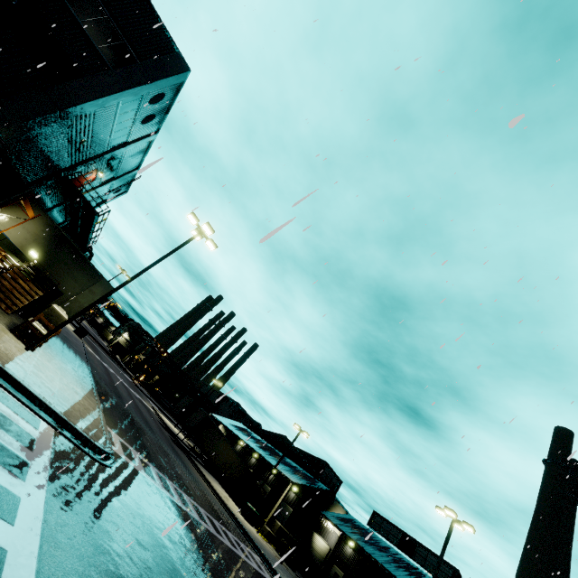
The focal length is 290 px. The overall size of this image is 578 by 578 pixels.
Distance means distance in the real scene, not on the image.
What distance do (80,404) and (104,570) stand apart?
29.0 feet

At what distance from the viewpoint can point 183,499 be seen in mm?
15359

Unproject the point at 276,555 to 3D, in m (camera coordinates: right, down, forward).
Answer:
(-1.12, 24.47, 26.50)

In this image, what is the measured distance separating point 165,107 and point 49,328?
632 inches

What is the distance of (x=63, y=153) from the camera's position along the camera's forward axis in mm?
17656

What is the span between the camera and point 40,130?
14.0 meters

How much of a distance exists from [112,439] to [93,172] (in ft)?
67.7

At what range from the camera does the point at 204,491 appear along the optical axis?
23062mm

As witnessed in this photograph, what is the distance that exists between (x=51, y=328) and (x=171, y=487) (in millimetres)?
10089

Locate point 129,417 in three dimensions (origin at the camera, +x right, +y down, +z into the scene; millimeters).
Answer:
(-12195, 9846, 22109)

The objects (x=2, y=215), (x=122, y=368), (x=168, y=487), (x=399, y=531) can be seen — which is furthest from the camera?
(x=122, y=368)

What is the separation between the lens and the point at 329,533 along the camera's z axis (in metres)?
35.3

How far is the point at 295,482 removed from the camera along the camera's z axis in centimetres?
3241

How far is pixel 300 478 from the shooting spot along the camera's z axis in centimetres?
3484

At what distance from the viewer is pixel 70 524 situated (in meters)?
5.93

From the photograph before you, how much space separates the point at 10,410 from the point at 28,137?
1340 cm

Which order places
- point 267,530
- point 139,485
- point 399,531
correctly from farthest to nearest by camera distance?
point 399,531 → point 267,530 → point 139,485

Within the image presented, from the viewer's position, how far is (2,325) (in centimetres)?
1234

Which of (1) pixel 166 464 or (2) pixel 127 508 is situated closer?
(2) pixel 127 508

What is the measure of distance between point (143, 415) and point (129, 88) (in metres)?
28.5

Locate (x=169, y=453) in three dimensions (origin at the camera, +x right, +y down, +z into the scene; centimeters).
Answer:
(-988, 1361, 2386)

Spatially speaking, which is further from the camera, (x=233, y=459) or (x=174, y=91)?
(x=233, y=459)
